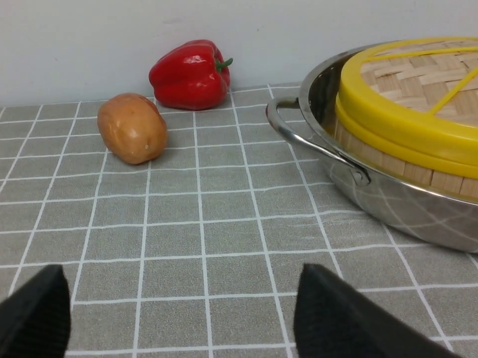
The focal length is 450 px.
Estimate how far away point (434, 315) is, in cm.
28.2
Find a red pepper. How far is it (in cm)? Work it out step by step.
Location: (189, 77)
Endpoints: (150, 70), (229, 77)
Size in pixels = √((229 - 150)² + (77 - 70)²) = 79 px
Real size ≈ 9.0 cm
Depth = focal length · real size / size in pixels = 450 · 9.0 / 79 = 51.3 cm
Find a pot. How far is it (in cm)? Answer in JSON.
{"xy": [442, 218], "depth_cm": 28.0}
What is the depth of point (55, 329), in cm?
10.5
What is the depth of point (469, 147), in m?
0.263
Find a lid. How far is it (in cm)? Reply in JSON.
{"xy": [413, 95], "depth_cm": 30.5}
